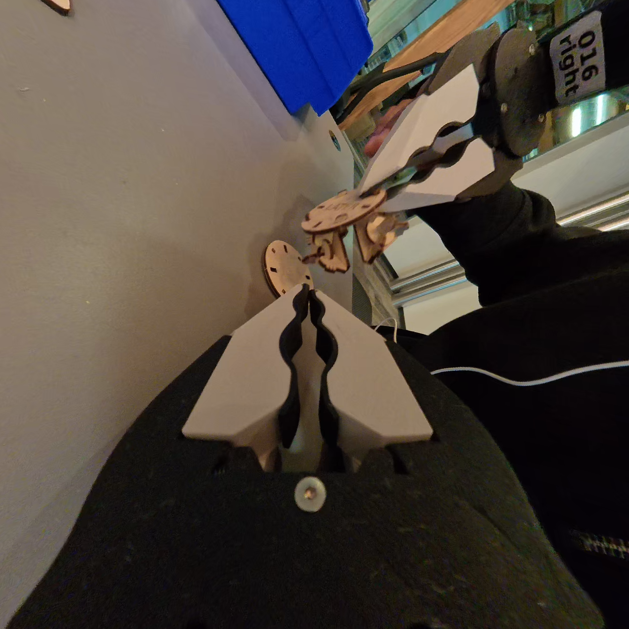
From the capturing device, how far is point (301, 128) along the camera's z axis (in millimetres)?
323

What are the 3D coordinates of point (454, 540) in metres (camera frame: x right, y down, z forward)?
(0.024, 0.038, 0.045)

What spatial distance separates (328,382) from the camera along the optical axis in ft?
0.256

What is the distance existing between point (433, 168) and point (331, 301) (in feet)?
0.363

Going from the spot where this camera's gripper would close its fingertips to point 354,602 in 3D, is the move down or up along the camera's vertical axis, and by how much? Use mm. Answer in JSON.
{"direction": "down", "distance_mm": 56}

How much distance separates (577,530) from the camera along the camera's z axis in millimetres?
156

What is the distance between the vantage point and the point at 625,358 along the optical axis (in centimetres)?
17.7

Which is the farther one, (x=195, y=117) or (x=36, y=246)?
(x=195, y=117)

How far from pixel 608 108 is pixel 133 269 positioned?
4.477 metres

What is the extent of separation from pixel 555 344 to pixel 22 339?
305 mm

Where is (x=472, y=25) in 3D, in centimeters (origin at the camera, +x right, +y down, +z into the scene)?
(111.5, -204.0, 186.5)

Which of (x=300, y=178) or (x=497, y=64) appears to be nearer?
(x=497, y=64)

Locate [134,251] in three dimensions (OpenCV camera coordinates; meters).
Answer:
(-0.076, -0.026, 0.111)

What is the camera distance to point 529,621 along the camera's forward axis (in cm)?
3.7

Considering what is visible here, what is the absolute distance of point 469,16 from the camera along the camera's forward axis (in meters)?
1.836

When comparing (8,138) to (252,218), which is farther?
(252,218)

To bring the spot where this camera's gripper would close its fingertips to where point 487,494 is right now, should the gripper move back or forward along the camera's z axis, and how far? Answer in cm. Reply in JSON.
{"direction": "back", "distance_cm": 9.9}

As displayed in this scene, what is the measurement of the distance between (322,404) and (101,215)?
0.368ft

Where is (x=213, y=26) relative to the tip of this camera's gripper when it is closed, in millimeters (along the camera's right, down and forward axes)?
(-86, -229, 71)

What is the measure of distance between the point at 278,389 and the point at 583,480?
21.4 centimetres

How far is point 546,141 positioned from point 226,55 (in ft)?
15.368

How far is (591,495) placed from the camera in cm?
15.9

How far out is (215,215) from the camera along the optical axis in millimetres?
156

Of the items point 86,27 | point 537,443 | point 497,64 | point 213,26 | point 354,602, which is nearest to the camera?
point 354,602

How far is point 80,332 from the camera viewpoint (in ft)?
0.289

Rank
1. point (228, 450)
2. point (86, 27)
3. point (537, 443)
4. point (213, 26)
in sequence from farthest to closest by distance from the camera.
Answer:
point (213, 26), point (537, 443), point (86, 27), point (228, 450)

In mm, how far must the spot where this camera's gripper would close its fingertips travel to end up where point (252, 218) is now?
77
